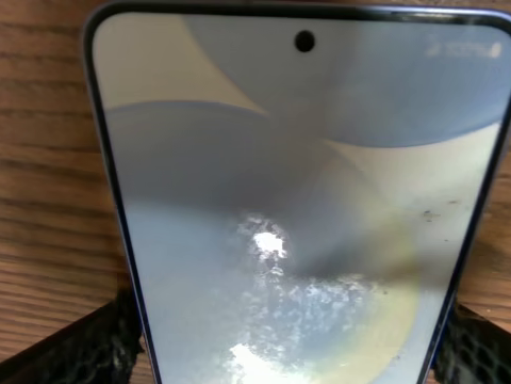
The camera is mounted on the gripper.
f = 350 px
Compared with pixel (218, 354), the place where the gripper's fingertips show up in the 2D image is higher.
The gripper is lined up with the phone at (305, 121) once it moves 0.4 cm to the right and 5.6 cm up.
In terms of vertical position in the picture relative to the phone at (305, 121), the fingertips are further down.
